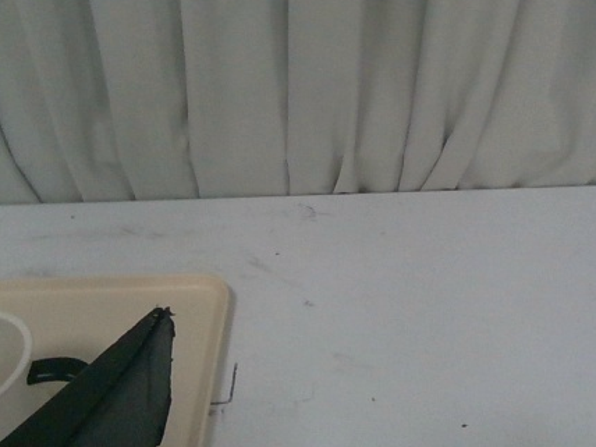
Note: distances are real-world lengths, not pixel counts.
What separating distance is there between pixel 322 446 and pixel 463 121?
33.6cm

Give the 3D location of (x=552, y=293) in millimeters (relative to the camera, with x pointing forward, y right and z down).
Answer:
(484, 227, 62)

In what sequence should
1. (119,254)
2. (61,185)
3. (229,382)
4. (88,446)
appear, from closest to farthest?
(88,446) < (229,382) < (119,254) < (61,185)

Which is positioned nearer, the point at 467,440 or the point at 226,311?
the point at 467,440

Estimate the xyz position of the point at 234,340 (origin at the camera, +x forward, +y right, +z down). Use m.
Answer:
(0.456, -0.050, 0.093)

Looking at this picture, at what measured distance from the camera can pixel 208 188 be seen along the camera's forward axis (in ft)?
2.039

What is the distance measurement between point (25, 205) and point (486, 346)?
20.16 inches

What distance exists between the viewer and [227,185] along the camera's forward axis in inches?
24.33

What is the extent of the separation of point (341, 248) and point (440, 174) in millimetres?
150

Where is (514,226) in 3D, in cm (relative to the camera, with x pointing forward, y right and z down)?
(56.8, 22.7, 0.3)

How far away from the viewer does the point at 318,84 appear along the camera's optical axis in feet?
1.693

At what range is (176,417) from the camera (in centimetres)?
39.5

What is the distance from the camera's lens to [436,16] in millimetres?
473

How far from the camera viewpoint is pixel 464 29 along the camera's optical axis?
1.584 ft

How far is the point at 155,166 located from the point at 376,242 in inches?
9.68

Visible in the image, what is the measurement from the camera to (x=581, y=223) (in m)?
0.565

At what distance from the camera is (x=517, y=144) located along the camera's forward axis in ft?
1.892

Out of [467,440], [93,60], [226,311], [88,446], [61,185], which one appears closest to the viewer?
[88,446]

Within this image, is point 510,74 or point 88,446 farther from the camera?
point 510,74

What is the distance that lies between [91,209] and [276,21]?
11.76 inches

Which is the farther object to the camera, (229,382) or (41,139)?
(41,139)

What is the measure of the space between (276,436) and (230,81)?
314mm

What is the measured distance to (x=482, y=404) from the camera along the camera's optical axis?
0.395m
